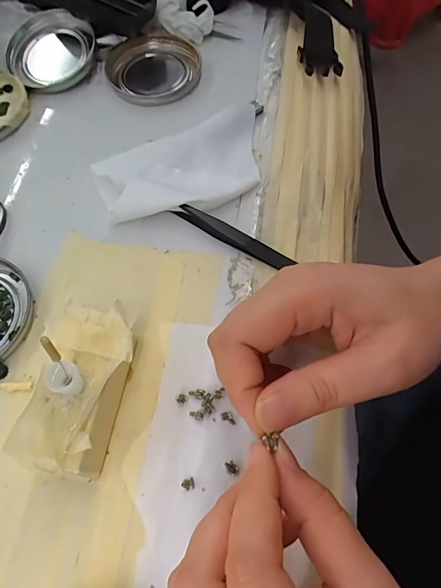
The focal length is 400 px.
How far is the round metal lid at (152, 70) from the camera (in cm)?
33.7
